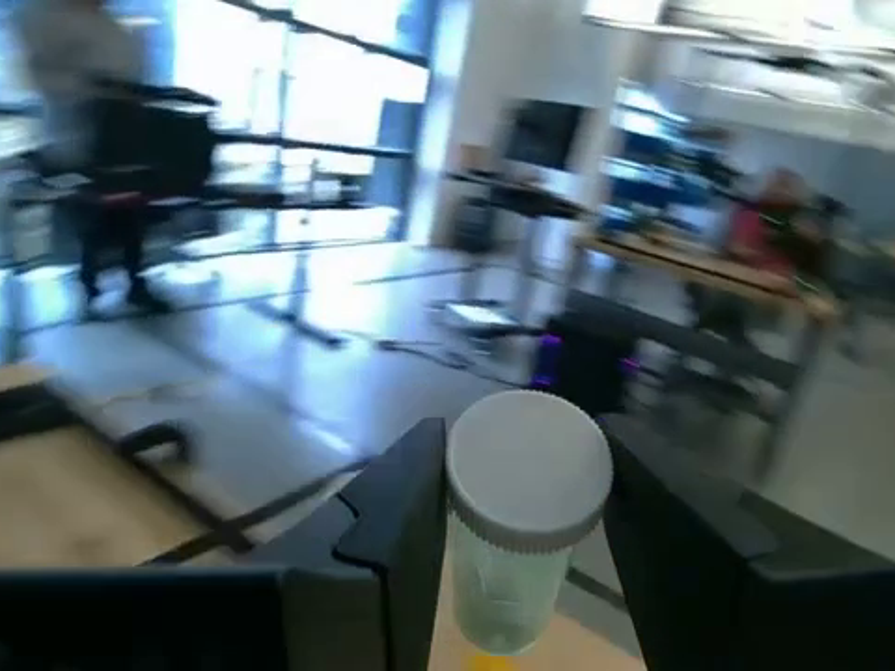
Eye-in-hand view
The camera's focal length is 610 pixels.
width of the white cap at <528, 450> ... 2.5 centimeters
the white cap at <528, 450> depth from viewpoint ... 9.4 centimeters
